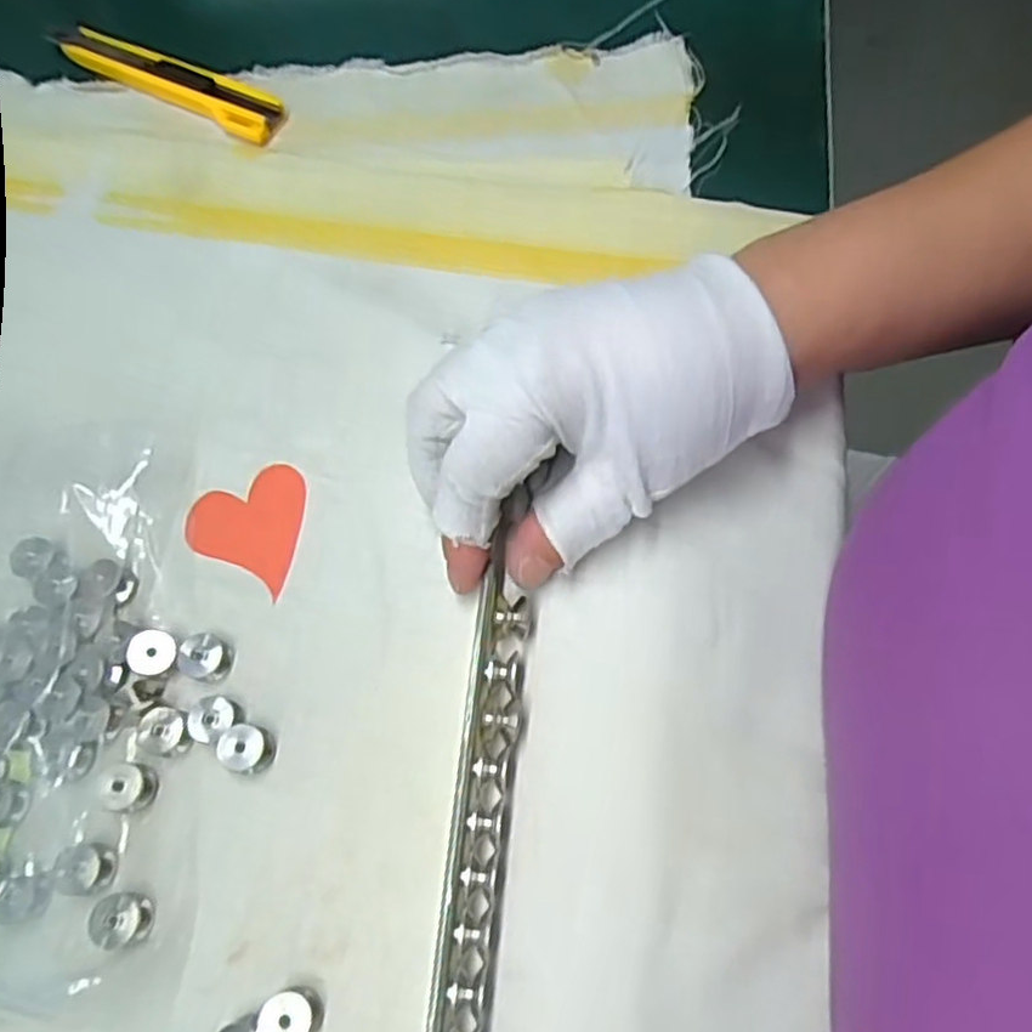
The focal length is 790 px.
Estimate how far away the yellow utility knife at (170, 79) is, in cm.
35.7
